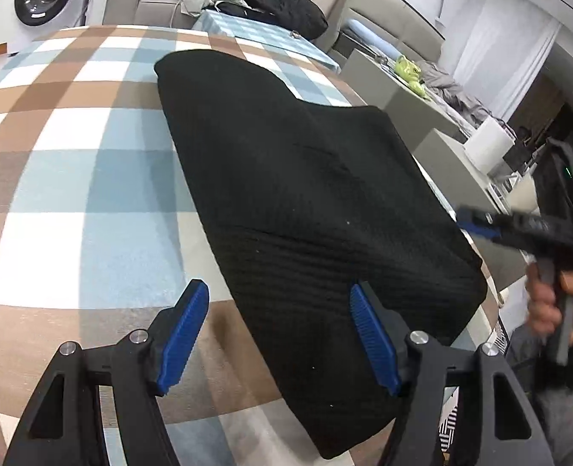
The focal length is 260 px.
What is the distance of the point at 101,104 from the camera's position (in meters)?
0.203

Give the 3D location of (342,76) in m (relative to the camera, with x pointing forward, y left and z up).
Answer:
(1.026, -0.263, 0.709)

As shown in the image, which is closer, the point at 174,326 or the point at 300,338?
the point at 174,326

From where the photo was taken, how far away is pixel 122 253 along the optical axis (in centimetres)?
14.4

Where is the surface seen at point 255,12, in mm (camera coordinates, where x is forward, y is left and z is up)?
(1187, 180, 1347)

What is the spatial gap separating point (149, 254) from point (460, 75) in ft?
14.351

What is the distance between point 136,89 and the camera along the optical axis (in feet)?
0.787

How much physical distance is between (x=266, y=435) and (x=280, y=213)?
0.455 feet

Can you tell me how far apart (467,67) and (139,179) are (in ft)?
14.411

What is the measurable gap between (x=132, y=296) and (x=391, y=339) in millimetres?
137

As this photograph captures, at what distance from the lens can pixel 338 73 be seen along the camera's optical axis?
1088 mm

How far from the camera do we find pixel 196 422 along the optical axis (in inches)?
4.27

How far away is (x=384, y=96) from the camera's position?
2.608 ft

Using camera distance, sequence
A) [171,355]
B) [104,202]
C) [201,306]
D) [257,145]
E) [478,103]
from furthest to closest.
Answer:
[478,103] > [257,145] > [104,202] > [201,306] > [171,355]

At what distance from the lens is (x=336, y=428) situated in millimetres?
125

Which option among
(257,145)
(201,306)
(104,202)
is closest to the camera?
(201,306)

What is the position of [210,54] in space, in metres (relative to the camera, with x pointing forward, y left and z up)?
(0.272, 0.097, 0.229)

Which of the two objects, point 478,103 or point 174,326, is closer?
point 174,326

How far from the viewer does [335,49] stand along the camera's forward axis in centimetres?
234.4

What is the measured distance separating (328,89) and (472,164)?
1.338 ft

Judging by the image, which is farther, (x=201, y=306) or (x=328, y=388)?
(x=328, y=388)

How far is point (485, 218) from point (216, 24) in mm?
1227

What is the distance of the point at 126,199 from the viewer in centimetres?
16.5
